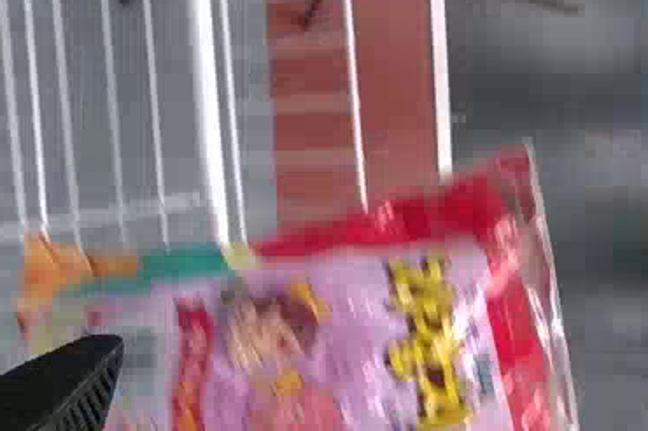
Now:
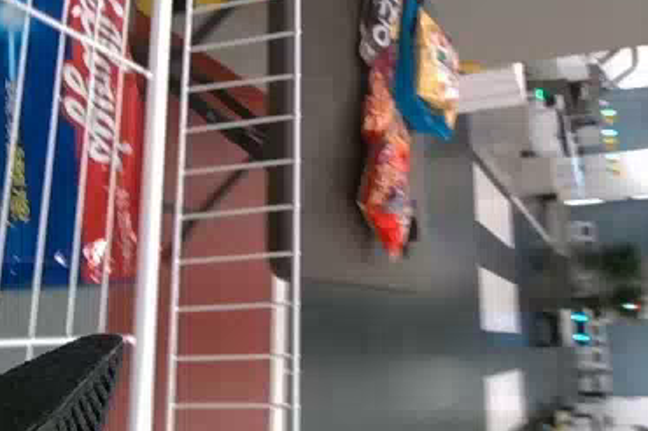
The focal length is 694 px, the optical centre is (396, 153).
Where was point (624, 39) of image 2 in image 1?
out of view
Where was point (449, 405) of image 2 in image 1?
[623, 164]
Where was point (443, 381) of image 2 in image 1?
[617, 140]
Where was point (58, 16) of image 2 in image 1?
out of view
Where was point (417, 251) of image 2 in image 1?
out of view
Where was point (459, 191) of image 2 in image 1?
out of view
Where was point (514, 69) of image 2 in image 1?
out of view
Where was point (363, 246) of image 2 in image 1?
out of view
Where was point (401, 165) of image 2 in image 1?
out of view
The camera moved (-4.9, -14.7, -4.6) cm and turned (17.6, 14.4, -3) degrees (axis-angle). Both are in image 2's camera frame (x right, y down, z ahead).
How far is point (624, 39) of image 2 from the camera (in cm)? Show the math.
Match in image 1: out of view, so can't triangulate
Estimated depth ~ 202.3 cm
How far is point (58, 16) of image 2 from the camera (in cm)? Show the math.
Match in image 1: out of view, so can't triangulate
Estimated depth ~ 38.3 cm
